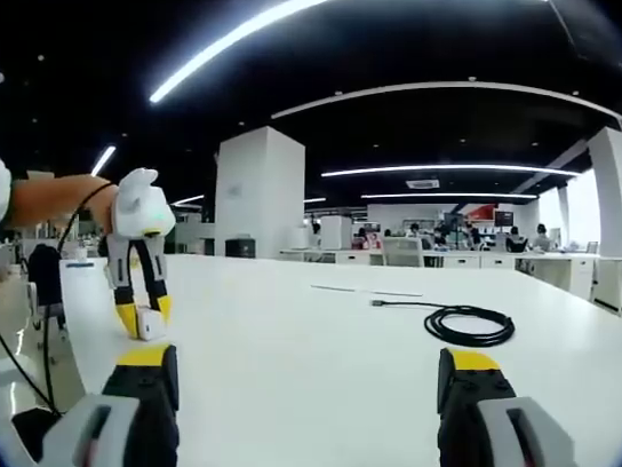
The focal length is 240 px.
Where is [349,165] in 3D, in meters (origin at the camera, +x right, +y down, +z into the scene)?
(0.829, -1.478, 5.053)

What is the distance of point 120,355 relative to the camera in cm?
18.3

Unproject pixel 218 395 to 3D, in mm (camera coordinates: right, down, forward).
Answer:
(-78, 135, 159)

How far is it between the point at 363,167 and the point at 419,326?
5.002 meters

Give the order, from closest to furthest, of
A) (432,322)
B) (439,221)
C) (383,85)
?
(432,322)
(383,85)
(439,221)

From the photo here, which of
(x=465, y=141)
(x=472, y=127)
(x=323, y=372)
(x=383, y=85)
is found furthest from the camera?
(x=465, y=141)

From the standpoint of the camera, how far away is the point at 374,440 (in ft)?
0.365

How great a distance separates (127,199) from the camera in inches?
8.25

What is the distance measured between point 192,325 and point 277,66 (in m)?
2.752

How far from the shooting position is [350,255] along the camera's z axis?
265.2 cm

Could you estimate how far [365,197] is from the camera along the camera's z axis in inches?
223.55

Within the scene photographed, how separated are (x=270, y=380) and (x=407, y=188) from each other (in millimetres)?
5639

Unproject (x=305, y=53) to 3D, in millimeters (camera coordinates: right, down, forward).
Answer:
(-43, -1876, 1995)

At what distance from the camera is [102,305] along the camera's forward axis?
1.106 feet

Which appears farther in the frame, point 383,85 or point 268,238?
point 268,238

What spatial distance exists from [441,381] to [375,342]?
211 mm

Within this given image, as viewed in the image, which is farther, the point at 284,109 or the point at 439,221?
the point at 439,221

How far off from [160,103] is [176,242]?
3.460 m

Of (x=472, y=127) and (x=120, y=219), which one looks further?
(x=472, y=127)

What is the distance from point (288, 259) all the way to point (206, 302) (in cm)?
285.4

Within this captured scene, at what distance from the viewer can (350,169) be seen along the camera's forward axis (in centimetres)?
505.3

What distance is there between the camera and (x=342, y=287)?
0.631 meters

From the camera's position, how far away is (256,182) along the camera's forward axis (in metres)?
3.375
